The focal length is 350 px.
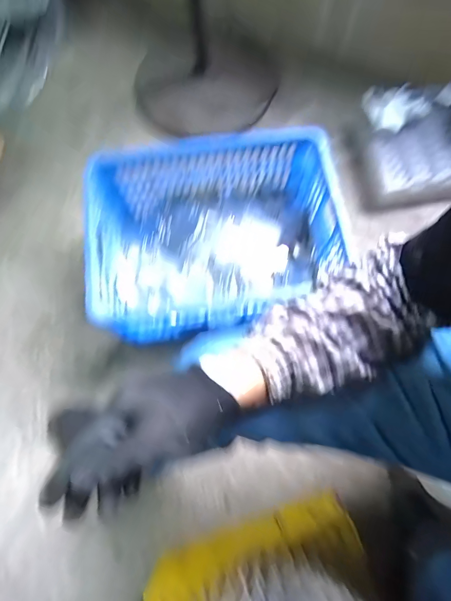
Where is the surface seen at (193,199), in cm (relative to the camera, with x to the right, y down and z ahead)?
(-7.4, -23.2, 81.2)

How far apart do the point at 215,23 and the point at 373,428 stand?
952 mm

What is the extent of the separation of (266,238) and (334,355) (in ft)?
1.803

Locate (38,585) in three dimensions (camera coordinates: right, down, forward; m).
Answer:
(-0.394, 0.602, 0.745)

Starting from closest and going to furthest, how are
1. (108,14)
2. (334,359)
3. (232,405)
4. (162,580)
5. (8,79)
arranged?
1. (232,405)
2. (334,359)
3. (162,580)
4. (8,79)
5. (108,14)

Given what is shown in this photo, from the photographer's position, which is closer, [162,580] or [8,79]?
[162,580]

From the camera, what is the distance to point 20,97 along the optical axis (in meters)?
0.948

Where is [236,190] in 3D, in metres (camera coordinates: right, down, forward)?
(0.026, -0.256, 0.825)

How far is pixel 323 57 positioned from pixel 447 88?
0.307 meters

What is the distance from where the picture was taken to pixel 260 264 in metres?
0.844

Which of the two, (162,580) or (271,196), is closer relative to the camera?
(162,580)

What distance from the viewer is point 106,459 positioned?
0.936 ft

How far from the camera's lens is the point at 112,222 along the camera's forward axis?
0.744 meters

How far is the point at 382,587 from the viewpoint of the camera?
23.42 inches

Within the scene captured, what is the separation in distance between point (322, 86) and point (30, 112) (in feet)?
2.666

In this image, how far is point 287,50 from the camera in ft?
2.844

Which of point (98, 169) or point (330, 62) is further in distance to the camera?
point (330, 62)

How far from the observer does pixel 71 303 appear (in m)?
0.899

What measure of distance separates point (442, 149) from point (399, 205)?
15.4 cm

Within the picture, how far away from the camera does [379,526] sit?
0.648m

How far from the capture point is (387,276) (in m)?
0.351

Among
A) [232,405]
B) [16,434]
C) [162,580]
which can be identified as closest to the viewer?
[232,405]

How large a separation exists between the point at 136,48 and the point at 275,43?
0.524m
